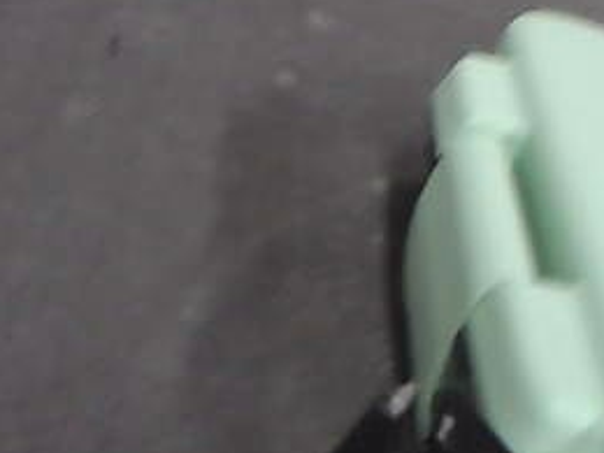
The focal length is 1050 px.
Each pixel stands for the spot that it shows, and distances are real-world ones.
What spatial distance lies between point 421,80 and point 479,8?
12.3 centimetres

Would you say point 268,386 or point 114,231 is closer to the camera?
point 268,386

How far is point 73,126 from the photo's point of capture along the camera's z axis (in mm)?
414

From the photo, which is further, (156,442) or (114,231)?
(114,231)

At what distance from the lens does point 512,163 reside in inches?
13.70

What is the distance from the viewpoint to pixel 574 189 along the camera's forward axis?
31.2cm

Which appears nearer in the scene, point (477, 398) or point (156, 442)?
point (477, 398)

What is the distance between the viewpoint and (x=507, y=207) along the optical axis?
0.319 m

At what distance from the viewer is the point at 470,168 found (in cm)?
33.6

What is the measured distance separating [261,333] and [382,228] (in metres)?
0.087

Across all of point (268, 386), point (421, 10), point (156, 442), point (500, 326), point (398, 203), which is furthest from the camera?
point (421, 10)

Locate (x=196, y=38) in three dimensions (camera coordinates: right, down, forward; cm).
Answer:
(-4.9, -8.8, 49.5)

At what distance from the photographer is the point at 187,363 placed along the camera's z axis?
0.334 meters

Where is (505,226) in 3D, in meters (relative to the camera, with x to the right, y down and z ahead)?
(0.061, 0.000, 0.311)

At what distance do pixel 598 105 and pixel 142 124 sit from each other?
17.9 cm

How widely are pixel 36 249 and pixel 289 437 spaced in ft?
0.342

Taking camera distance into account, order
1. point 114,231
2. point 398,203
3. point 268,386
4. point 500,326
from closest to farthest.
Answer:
point 500,326
point 268,386
point 114,231
point 398,203

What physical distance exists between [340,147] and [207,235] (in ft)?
0.314

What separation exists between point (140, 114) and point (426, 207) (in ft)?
0.439

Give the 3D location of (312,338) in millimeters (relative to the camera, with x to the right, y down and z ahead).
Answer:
(4, 37, 357)

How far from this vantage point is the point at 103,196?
0.386 meters

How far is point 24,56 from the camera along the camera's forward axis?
0.441 m

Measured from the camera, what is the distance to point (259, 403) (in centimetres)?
32.8
